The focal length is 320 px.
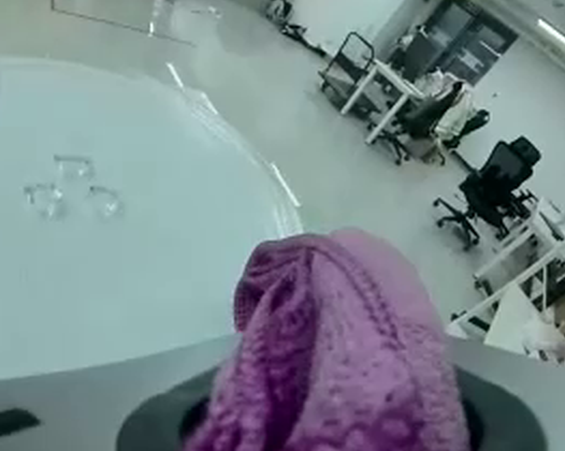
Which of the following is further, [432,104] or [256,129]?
[432,104]

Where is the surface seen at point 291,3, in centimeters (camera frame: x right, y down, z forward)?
(3.9, -375.9, 473.4)

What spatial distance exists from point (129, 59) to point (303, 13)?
3813 mm

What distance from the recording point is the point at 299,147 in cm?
257.5

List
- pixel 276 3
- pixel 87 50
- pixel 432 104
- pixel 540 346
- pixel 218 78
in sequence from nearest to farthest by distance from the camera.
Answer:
1. pixel 540 346
2. pixel 87 50
3. pixel 218 78
4. pixel 432 104
5. pixel 276 3

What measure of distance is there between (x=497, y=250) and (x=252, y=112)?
3185 millimetres

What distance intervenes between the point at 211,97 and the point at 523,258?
4.169m

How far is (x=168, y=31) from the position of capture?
2603mm

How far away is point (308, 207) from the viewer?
6.946 feet

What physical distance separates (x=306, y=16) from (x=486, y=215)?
4246mm

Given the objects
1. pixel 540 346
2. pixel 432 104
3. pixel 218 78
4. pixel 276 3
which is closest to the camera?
pixel 540 346

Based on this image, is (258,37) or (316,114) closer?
(316,114)

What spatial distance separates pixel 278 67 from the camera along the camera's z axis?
349.6 centimetres

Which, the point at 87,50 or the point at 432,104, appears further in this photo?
the point at 432,104

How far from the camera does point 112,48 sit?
1995mm

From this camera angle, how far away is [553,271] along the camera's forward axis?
1.876 m

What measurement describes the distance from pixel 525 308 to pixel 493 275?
172.6 cm

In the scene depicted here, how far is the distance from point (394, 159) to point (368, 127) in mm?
588

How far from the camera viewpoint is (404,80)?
318.3 cm

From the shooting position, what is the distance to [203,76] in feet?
8.034

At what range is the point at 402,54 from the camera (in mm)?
3106

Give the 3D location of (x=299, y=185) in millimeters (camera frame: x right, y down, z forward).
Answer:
(116, -271, 2230)

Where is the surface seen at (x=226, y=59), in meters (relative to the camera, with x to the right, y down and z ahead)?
(-0.583, -1.580, 2.881)
